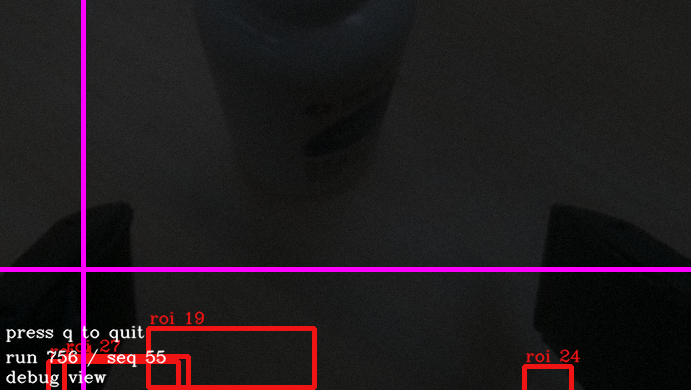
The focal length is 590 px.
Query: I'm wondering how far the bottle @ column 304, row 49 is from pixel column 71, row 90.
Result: Straight line: 3.1 inches.
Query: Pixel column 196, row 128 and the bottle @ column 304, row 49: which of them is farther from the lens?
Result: Pixel column 196, row 128, by depth.
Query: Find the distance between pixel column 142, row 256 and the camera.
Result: The depth is 4.6 inches.
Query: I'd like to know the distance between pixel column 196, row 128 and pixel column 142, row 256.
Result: ~1.2 inches
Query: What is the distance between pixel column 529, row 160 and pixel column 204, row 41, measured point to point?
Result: About 3.1 inches, straight-line.
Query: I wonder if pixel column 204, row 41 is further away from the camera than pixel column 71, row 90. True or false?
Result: False.
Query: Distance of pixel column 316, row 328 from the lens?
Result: Roughly 4.5 inches.
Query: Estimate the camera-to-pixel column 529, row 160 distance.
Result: Somewhere near 5.1 inches.
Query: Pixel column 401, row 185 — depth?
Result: 4.9 inches.
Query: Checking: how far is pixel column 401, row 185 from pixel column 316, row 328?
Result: 1.4 inches or so.
